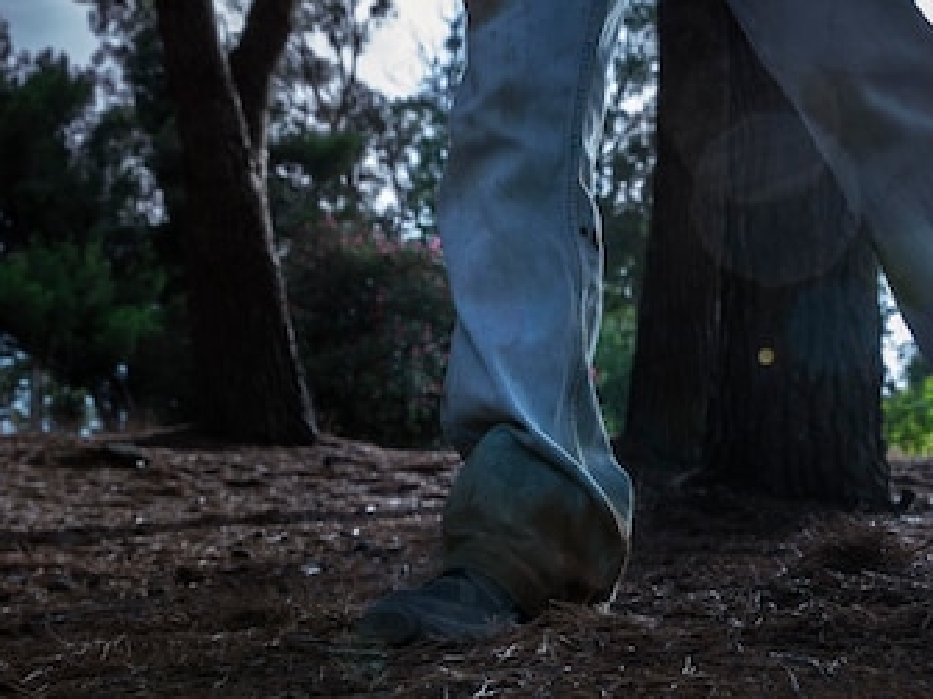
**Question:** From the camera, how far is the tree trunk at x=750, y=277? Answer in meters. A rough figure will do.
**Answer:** 2.96 m, roughly.

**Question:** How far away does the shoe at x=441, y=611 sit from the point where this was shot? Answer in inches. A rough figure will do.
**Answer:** Its depth is about 60 in.

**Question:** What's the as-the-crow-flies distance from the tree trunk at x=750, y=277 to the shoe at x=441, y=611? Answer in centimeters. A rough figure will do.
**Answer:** Roughly 164 cm in a straight line.

